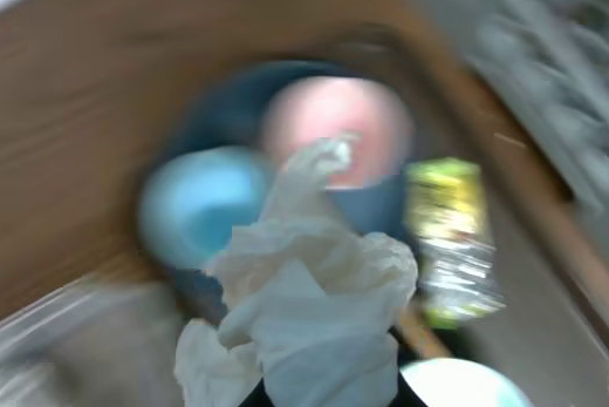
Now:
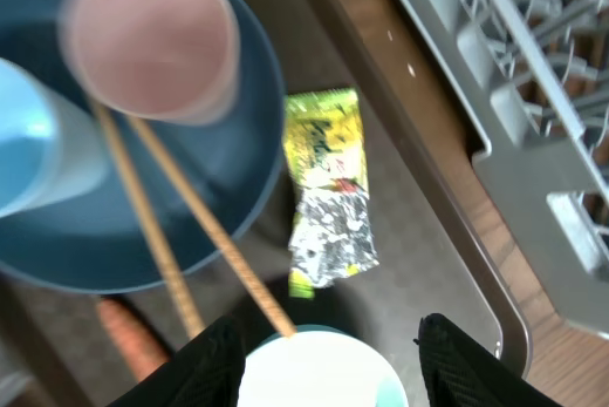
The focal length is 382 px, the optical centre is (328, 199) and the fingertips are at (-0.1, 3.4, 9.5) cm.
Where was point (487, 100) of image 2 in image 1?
[577, 159]
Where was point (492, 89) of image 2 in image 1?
[581, 151]
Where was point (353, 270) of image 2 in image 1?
[479, 312]
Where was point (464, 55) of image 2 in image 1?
[551, 124]
